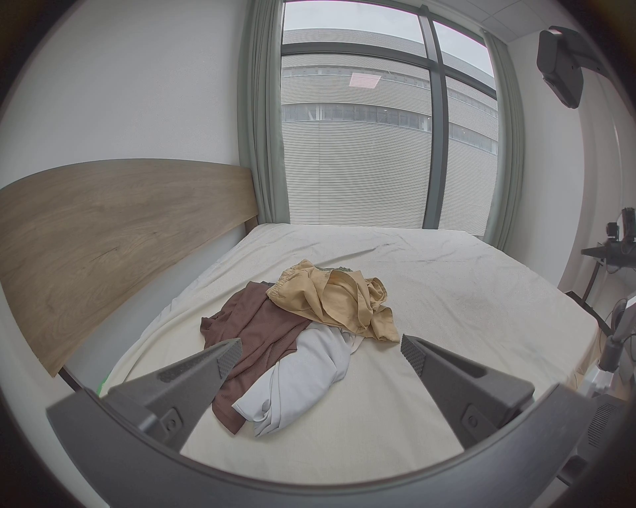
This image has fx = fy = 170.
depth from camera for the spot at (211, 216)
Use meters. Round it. 0.77 m
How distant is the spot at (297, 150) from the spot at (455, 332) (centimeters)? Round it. 153 cm
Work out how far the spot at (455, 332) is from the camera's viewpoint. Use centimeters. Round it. 38 cm
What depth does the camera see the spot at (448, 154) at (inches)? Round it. 46 in
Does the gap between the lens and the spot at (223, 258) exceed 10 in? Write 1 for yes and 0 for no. 1
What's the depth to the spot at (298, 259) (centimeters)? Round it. 79 cm
